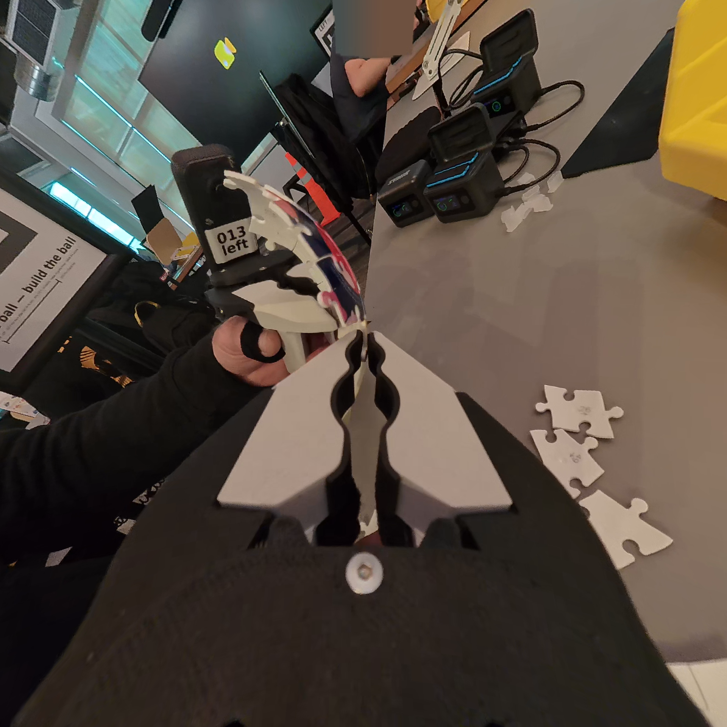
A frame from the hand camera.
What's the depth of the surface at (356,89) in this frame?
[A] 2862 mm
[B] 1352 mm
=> [B] 1352 mm
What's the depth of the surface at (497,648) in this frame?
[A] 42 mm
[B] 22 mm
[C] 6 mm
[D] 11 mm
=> [A] 42 mm
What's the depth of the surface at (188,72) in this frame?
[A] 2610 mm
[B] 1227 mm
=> [A] 2610 mm
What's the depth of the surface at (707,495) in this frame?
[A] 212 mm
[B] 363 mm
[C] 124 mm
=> [C] 124 mm
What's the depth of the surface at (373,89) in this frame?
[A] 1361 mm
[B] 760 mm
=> [A] 1361 mm
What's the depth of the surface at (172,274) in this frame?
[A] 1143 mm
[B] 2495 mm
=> [B] 2495 mm
